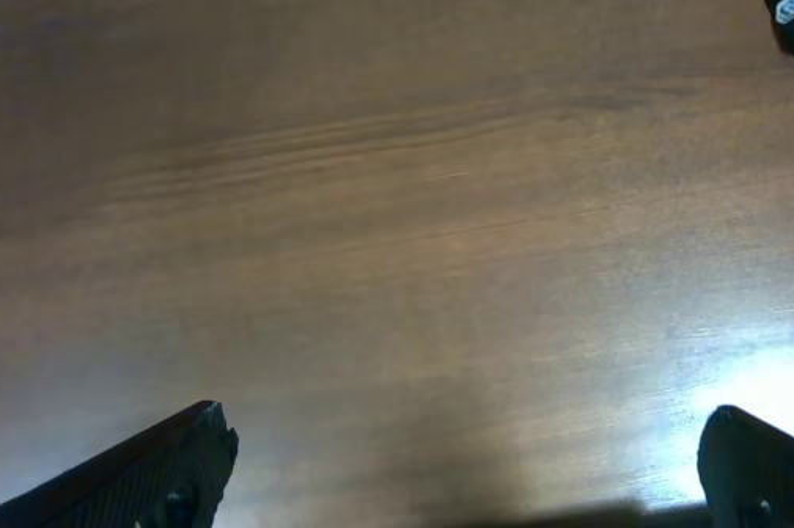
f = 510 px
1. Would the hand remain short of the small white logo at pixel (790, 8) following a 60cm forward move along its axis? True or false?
False.
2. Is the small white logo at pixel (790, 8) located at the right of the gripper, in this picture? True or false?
True.
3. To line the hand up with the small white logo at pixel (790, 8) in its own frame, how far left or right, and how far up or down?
23.8cm to the right, then 7.4cm up.
